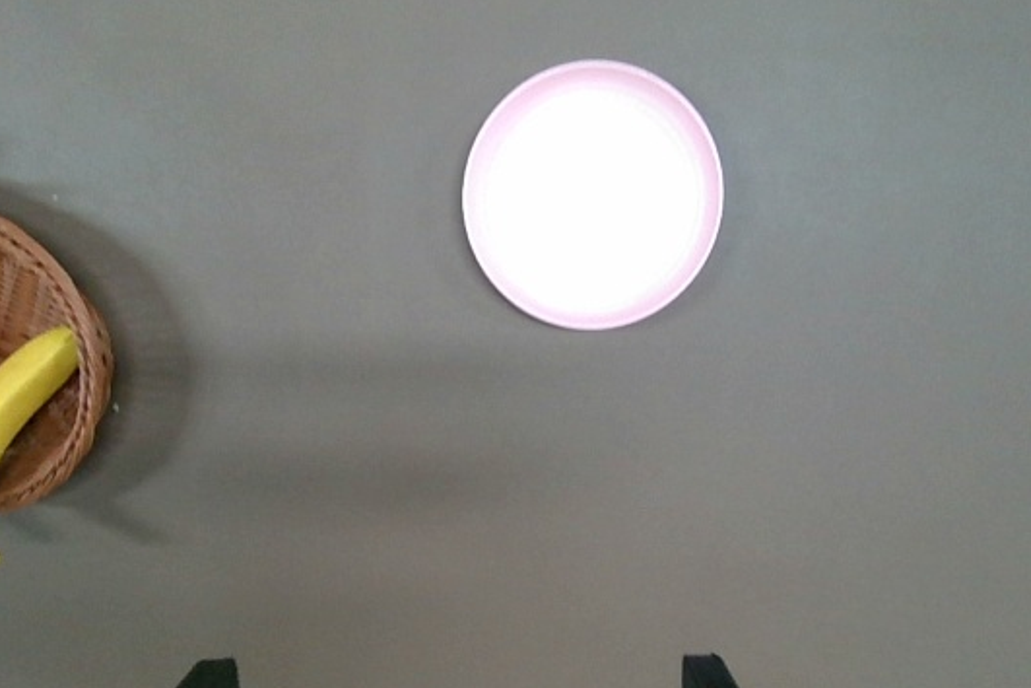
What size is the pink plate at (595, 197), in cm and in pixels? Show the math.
Real size ~ 19.7 cm
Opposite edges: (593, 61), (593, 329)
Size in the image = 329 - 61 = 268 px
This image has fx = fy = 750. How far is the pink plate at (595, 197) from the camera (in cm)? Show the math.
Distance from the camera = focal length * real size / size in the image = 750 * 19.7 / 268 = 55.1 cm
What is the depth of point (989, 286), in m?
0.587
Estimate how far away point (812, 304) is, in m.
0.597
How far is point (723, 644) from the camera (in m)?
0.657
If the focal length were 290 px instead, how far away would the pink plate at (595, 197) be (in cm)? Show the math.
Distance from the camera = focal length * real size / size in the image = 290 * 19.7 / 268 = 21.3 cm
